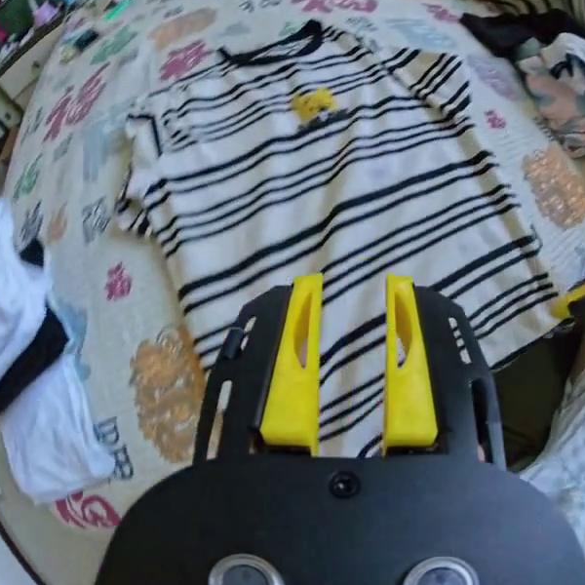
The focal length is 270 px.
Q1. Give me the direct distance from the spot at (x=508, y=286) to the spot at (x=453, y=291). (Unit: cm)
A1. Around 9.2 cm.

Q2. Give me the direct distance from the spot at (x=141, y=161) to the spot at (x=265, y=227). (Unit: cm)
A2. Around 21.8 cm.

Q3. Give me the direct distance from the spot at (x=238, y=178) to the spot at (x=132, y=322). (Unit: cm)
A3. Around 23.5 cm.

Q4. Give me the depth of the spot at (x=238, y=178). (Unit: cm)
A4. I'd say 35.4 cm.

